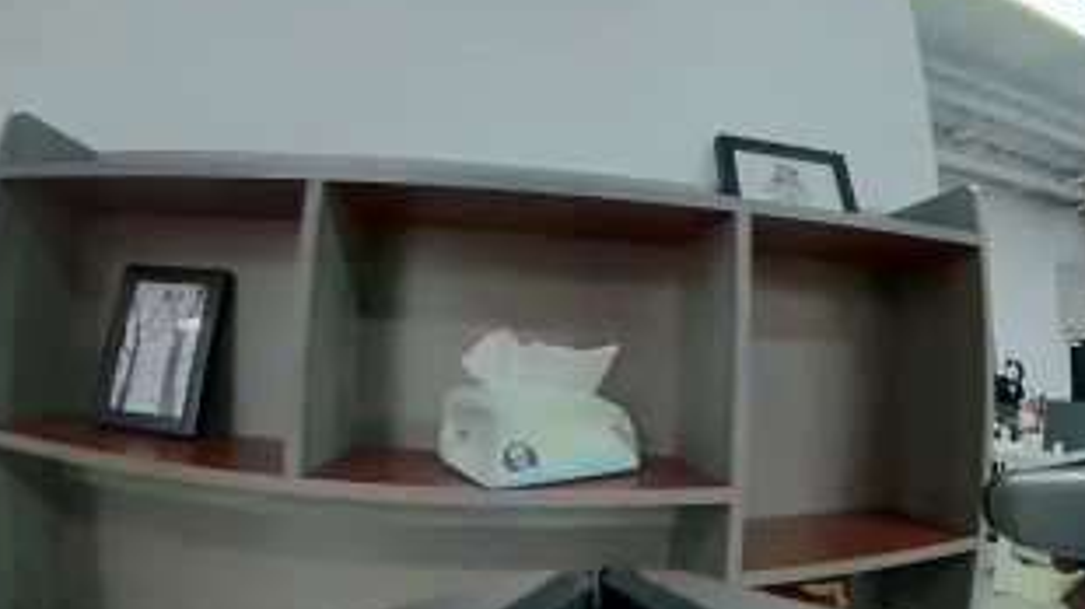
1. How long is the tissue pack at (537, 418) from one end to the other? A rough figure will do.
It's about 14cm long.
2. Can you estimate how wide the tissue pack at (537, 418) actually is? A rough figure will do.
I'd estimate 10cm.
